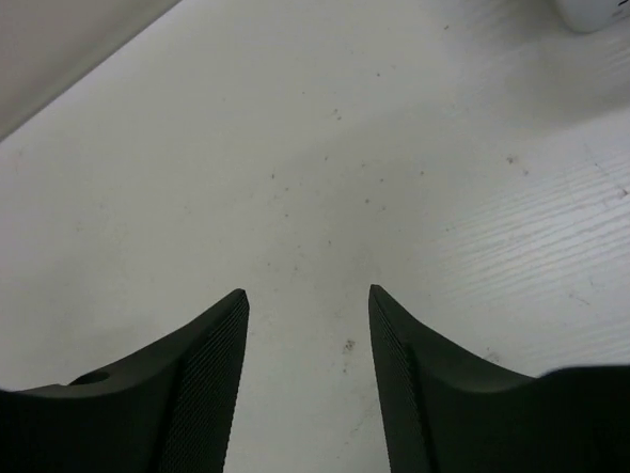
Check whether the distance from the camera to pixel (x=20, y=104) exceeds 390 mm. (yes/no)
yes

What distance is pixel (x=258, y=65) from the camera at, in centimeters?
40.5 cm

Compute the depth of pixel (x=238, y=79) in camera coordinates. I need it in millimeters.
413 mm

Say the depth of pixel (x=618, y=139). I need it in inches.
9.9 in

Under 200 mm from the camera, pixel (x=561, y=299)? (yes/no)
no

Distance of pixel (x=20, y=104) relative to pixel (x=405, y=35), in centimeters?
56.1 cm

